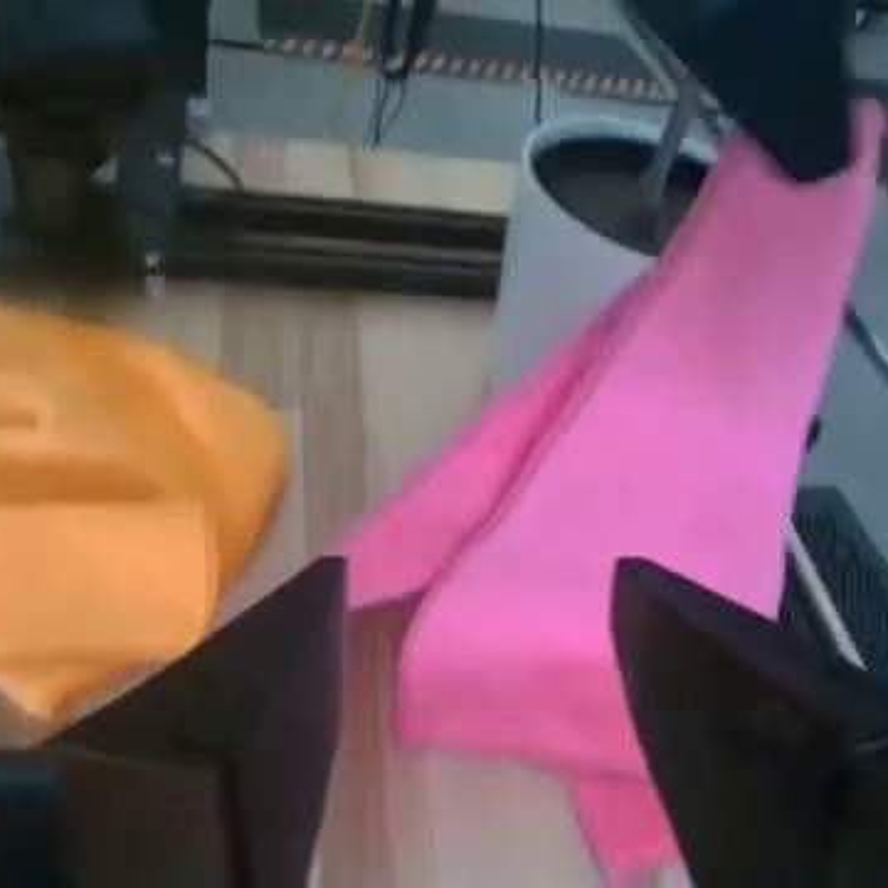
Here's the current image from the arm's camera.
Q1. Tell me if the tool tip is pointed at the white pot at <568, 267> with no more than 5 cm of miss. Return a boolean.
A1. False

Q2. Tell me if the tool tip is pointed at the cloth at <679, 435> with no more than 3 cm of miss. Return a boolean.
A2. False

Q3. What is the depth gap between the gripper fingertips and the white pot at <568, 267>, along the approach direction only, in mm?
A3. Around 274 mm forward.

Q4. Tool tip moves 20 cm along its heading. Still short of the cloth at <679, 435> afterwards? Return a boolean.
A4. False

